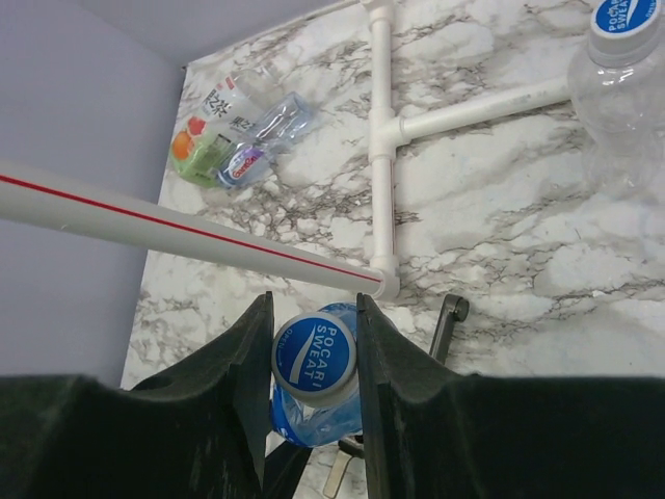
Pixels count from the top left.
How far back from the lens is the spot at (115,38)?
75.9 centimetres

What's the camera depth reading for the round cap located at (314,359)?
13.3 centimetres

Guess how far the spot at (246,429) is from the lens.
9.7 centimetres

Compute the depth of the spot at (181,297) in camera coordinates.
69.5 centimetres

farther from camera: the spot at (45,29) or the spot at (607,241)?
the spot at (45,29)

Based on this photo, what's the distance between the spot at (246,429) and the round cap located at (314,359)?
3.9 centimetres

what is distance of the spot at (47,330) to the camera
68.0 centimetres

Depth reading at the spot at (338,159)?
55.8 centimetres

